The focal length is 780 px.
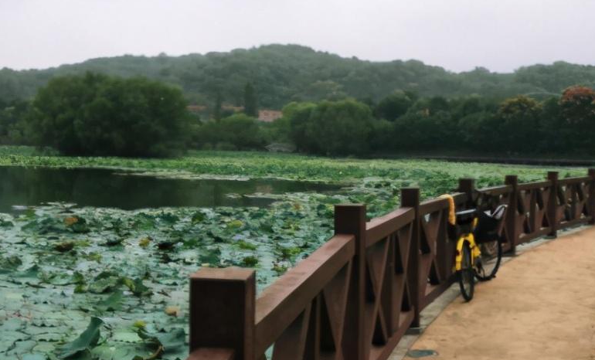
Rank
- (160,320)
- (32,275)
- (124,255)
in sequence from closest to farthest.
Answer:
(160,320) < (32,275) < (124,255)

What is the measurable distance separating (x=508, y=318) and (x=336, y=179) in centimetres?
2419

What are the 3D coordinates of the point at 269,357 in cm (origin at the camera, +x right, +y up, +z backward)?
(-21, -130, -571)

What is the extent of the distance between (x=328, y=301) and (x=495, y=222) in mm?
4296

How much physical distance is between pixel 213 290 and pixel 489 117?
224ft

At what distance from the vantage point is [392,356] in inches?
199

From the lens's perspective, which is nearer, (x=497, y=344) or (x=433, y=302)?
(x=497, y=344)

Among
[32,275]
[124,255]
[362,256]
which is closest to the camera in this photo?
[362,256]

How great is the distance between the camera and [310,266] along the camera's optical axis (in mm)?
2780

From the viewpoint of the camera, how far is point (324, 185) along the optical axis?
89.2 feet

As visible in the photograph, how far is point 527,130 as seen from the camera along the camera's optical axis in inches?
2533

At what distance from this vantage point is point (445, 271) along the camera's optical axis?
7.13m

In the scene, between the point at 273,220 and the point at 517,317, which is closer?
the point at 517,317

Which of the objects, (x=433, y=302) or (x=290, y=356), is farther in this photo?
(x=433, y=302)

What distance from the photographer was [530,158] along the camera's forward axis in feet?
207

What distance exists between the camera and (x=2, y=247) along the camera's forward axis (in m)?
9.49

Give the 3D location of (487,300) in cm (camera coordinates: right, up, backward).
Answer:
(168, -106, -685)

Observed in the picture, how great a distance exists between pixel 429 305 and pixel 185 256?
3.46m

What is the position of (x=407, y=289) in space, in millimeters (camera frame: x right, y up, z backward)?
(787, -781, -5575)

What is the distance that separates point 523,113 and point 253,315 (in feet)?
217

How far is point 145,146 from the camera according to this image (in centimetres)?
5206

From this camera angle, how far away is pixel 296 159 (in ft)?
193

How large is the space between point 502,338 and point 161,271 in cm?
385
